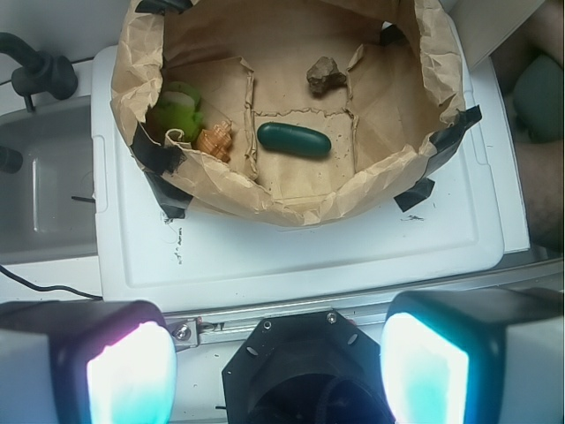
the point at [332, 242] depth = 0.295 m
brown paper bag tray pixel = [292, 199]
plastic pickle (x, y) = [294, 140]
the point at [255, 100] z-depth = 0.308 m
